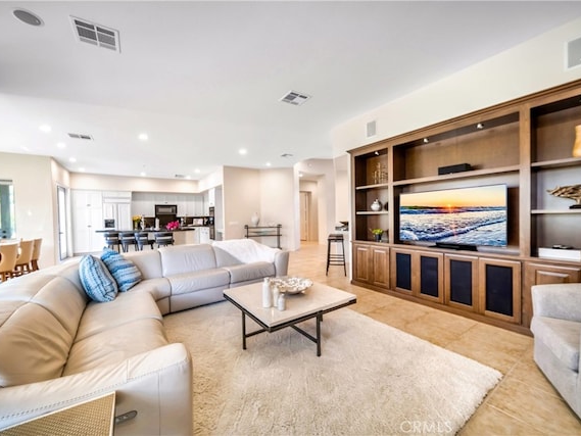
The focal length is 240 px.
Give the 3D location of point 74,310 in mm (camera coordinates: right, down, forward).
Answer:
(-1725, 739, 1842)

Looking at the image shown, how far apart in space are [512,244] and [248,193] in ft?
22.8

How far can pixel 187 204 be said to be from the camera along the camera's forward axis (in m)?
10.5

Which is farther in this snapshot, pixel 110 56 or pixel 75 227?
pixel 75 227

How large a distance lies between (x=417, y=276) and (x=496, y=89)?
2.32 m

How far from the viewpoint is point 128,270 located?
2.74 meters

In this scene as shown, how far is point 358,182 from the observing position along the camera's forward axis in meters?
4.29

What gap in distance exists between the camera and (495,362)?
2.04 metres

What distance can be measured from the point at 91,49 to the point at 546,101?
435cm

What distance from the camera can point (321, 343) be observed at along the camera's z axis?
7.47 ft

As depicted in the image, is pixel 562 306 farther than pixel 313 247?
No

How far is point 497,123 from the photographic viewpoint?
2.87 metres

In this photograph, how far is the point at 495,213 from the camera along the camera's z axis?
278 cm

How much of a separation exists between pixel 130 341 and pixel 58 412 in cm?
76

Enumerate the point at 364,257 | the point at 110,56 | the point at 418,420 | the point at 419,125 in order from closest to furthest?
the point at 418,420
the point at 110,56
the point at 419,125
the point at 364,257

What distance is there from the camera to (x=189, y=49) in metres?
2.27

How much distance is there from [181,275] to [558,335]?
3.63m

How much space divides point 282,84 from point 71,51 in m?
2.13

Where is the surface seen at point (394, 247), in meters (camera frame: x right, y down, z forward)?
(1.52, 0.44, 3.60)

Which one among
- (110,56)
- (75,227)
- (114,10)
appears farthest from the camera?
(75,227)

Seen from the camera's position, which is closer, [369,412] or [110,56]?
[369,412]

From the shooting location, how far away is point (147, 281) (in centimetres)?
296

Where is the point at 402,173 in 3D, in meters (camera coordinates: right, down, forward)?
(1.73, -0.70, 3.79)
